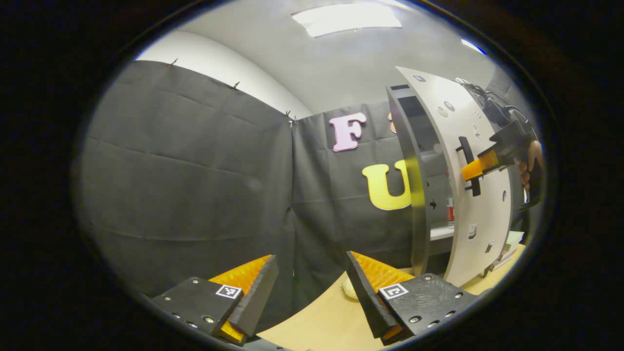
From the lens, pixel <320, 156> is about 111.1 cm away.
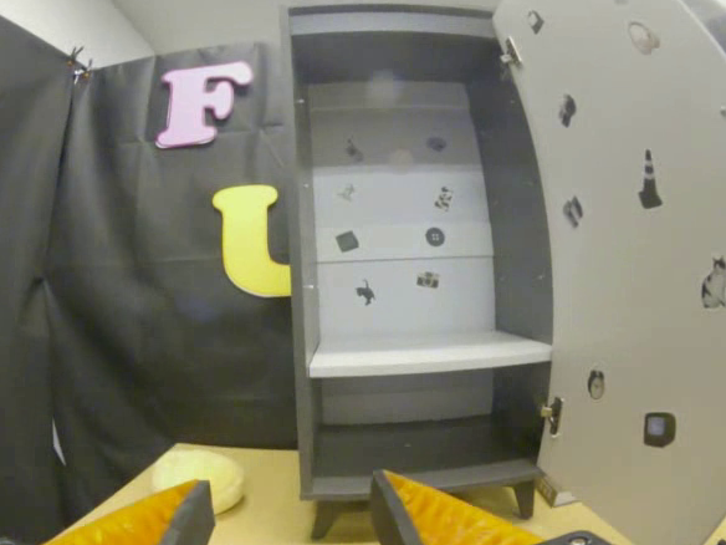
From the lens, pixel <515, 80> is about 55.7 cm away.
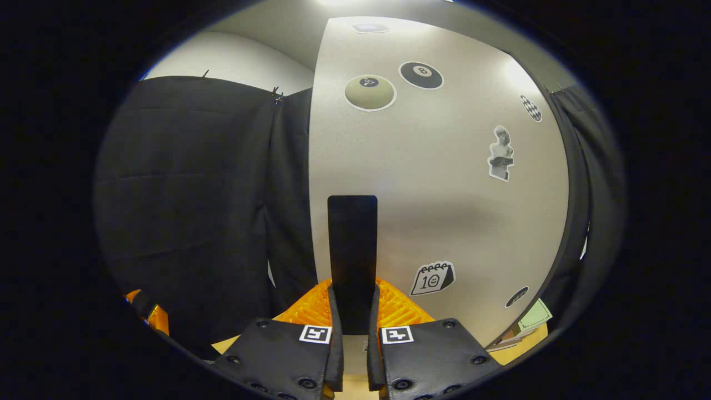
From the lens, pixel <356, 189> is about 14.9 cm away.
